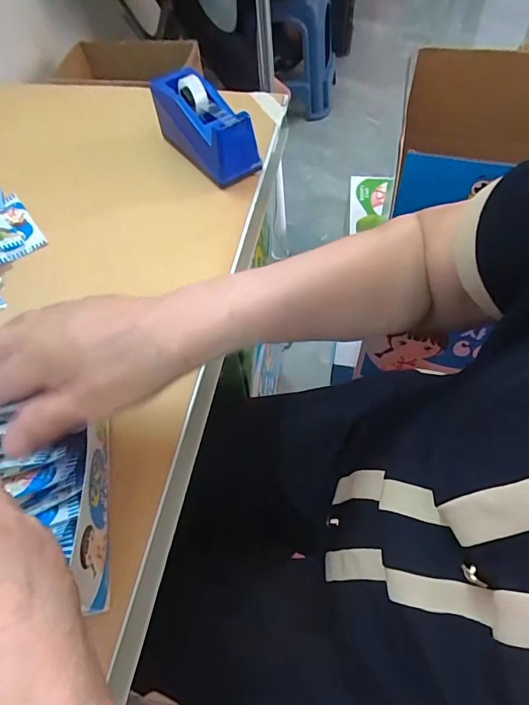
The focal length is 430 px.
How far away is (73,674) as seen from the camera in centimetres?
14.8

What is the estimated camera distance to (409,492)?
12.05 inches

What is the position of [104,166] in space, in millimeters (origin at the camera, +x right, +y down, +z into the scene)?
(-202, -234, 536)

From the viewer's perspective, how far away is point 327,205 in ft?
4.733

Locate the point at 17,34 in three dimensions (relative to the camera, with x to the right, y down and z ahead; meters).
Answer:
(-0.787, -1.012, 1.354)

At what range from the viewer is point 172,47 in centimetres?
126.1

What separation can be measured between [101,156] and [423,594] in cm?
57.2

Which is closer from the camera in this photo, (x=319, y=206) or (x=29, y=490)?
(x=29, y=490)

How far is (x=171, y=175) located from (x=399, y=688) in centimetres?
53.3

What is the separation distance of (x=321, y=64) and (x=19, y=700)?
1.887 metres

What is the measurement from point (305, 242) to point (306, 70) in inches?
29.44

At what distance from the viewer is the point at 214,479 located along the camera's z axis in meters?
0.507

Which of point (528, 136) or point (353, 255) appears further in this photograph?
point (528, 136)

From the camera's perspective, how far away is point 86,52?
53.07 inches

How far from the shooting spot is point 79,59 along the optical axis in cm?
136.9

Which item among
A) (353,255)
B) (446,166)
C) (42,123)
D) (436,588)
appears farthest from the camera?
(42,123)

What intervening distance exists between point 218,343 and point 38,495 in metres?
0.141

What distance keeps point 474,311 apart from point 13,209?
50.2 centimetres

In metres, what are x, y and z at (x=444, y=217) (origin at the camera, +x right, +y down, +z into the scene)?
(0.137, -0.103, 0.325)

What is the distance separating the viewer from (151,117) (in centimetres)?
52.8

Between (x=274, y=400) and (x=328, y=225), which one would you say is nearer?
(x=274, y=400)

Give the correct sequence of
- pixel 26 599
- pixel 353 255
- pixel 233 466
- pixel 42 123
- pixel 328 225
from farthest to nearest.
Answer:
pixel 328 225, pixel 42 123, pixel 233 466, pixel 353 255, pixel 26 599

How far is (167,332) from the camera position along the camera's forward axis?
229mm
